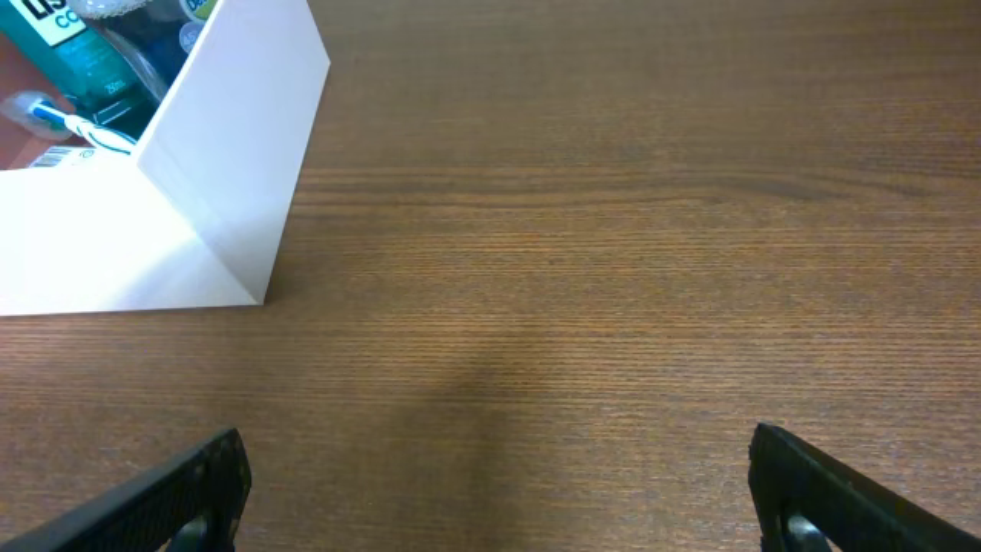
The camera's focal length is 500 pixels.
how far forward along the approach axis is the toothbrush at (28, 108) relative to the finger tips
Around 21 centimetres forward.
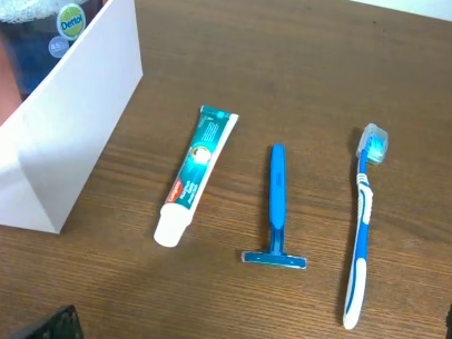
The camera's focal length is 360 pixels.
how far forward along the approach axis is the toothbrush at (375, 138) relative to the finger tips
Around 24 centimetres forward.
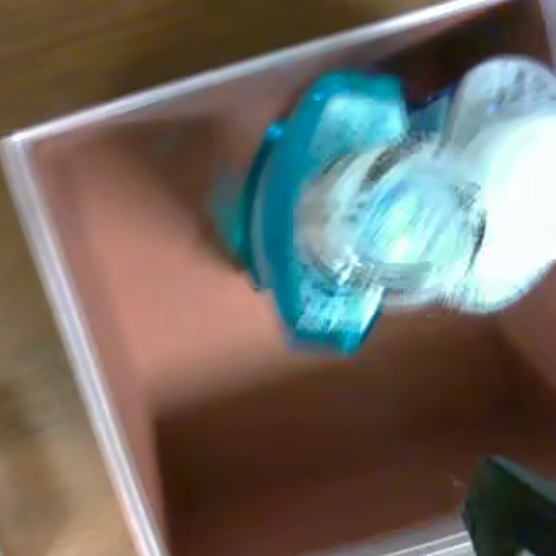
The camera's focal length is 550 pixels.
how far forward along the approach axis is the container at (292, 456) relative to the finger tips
Around 16 centimetres forward.
